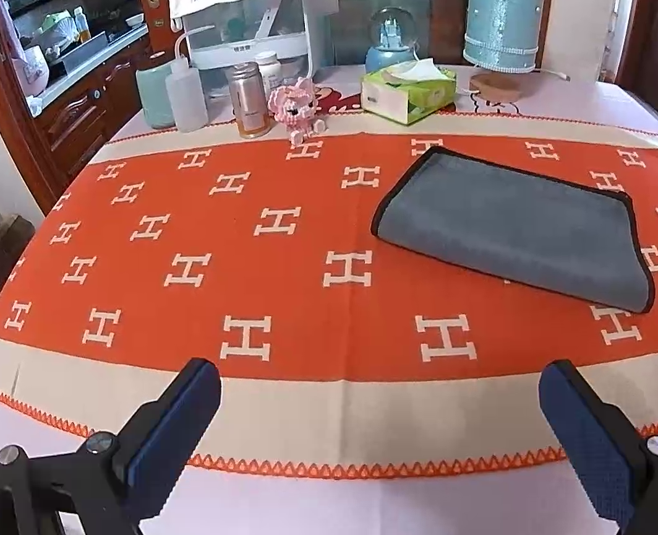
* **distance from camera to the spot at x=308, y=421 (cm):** 27.5
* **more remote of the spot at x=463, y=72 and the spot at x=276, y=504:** spot at x=463, y=72
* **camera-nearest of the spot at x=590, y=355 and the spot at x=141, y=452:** spot at x=141, y=452
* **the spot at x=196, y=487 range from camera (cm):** 24.6
